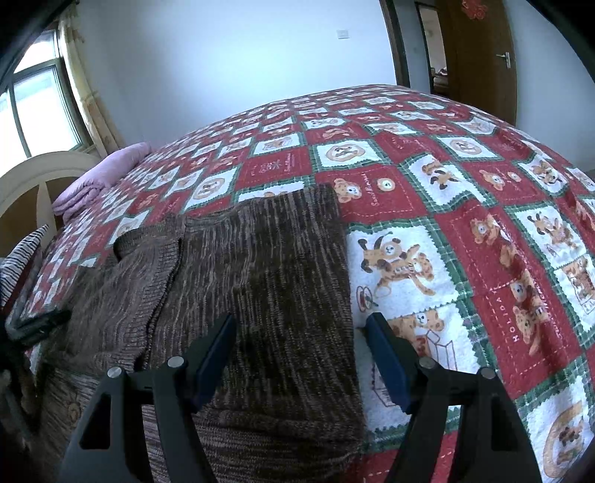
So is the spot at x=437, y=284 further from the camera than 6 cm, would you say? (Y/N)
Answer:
Y
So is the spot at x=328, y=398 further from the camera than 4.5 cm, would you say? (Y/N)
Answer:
Y
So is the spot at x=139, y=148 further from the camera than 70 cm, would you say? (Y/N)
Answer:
Y
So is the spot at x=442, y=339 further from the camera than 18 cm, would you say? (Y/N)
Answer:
N
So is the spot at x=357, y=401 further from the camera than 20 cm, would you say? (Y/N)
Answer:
N
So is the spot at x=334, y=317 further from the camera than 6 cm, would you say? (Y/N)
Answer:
Y
